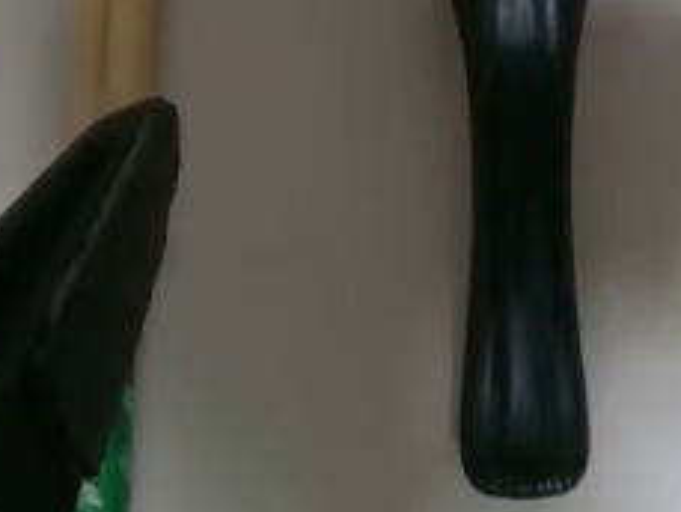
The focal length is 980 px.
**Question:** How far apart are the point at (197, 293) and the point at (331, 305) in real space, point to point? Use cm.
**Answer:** roughly 2.3 cm

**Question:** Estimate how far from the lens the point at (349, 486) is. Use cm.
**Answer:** roughly 17.6 cm

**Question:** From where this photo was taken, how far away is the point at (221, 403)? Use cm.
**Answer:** roughly 17.5 cm

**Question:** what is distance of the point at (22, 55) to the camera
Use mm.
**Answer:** roughly 170 mm

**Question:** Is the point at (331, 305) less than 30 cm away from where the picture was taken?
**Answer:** yes

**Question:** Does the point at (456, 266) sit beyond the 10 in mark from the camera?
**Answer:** no

